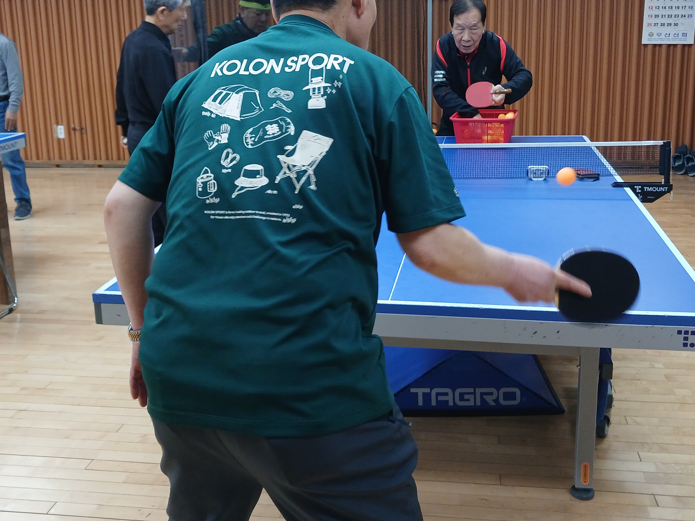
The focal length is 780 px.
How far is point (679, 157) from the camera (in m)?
7.010
